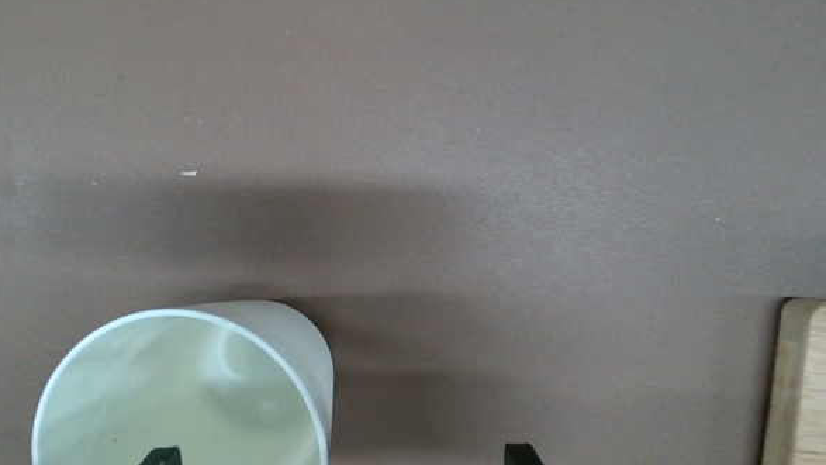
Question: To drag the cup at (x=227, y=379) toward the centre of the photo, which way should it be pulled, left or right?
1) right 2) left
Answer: 1

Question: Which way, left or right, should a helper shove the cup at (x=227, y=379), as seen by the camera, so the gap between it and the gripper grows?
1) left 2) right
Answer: 1

